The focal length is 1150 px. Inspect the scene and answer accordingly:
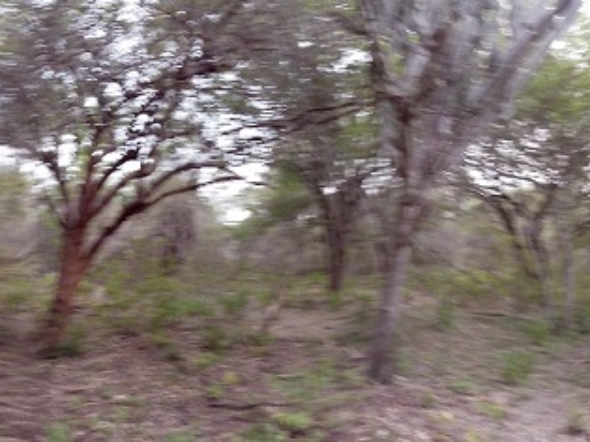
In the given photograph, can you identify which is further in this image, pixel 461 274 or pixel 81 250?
pixel 461 274

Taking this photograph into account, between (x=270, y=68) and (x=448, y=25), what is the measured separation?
1.65 m

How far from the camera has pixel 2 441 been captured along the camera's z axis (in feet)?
29.0

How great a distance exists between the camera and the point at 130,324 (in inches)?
509

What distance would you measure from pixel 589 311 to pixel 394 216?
5023 millimetres

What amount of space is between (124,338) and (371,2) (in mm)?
4498

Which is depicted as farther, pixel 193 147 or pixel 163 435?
pixel 193 147

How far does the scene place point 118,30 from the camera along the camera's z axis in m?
10.3

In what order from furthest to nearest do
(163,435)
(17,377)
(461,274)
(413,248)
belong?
(461,274), (413,248), (17,377), (163,435)

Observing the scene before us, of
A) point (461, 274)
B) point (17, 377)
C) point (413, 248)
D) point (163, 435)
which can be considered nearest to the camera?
point (163, 435)

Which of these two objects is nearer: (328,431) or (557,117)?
(328,431)

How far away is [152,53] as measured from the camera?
1061cm

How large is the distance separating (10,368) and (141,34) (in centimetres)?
358

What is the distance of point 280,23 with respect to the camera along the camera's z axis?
10536 millimetres

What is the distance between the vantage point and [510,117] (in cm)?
1309

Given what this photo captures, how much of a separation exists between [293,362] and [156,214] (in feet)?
8.93

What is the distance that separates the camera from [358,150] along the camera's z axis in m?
12.4

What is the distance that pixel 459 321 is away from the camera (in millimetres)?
15147

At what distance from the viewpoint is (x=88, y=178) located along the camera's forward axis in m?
11.4

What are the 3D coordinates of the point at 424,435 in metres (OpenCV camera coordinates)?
(1.04, 1.77, 9.79)

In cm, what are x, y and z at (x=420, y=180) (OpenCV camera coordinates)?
(115, -38, 1115)

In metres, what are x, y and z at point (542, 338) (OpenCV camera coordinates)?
(3.04, 1.47, 15.16)

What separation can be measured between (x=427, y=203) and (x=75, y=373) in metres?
3.83
